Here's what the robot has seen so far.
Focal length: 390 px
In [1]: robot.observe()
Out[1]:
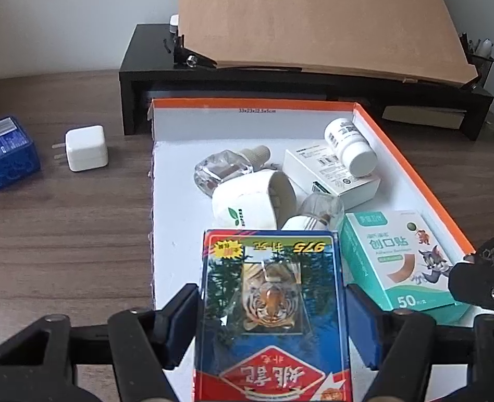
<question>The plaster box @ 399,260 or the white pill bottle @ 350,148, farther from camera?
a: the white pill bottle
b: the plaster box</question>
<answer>a</answer>
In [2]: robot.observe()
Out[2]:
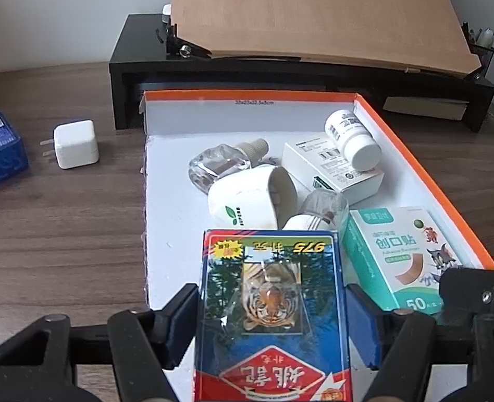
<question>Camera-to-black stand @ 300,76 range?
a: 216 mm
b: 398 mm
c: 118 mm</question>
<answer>b</answer>
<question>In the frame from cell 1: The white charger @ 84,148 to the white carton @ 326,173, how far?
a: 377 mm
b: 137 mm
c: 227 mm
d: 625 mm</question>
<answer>c</answer>
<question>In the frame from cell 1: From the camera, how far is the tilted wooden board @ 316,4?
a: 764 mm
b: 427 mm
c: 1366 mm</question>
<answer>b</answer>
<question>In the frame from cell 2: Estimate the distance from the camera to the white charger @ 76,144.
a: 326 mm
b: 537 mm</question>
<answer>a</answer>
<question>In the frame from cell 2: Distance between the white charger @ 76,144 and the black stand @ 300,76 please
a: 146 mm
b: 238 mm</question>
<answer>b</answer>
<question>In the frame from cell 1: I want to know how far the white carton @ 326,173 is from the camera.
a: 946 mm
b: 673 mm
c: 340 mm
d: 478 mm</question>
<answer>c</answer>
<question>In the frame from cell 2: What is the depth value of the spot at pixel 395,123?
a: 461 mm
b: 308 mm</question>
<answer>a</answer>
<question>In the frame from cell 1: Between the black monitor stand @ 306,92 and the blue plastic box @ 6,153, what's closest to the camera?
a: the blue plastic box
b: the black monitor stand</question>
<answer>a</answer>
